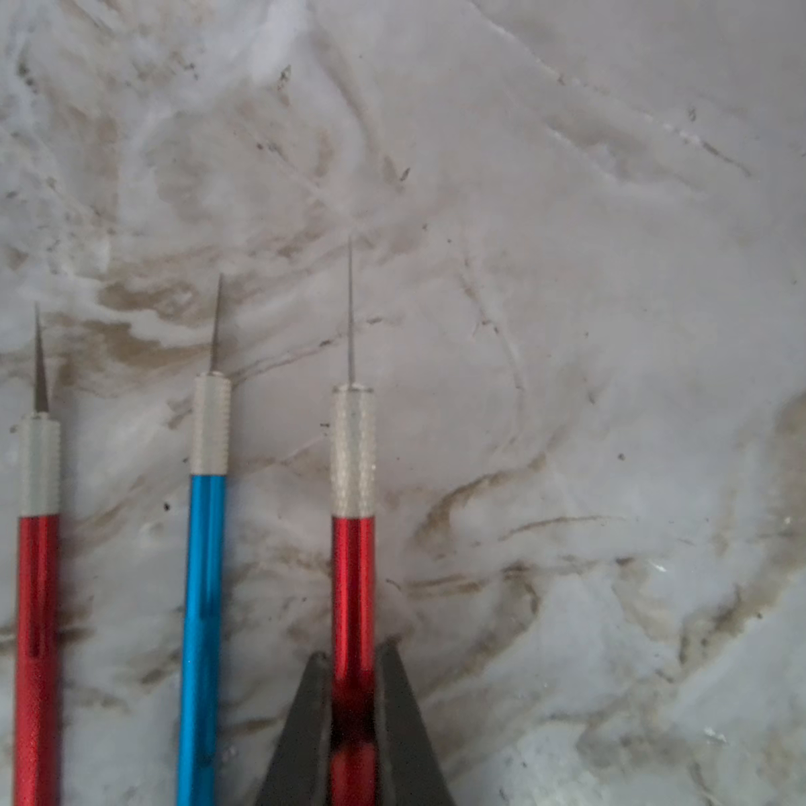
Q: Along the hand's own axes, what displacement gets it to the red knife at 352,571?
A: 0.1 inches right / 0.8 inches up / 0.3 inches forward
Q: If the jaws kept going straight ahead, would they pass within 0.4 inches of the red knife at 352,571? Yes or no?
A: No
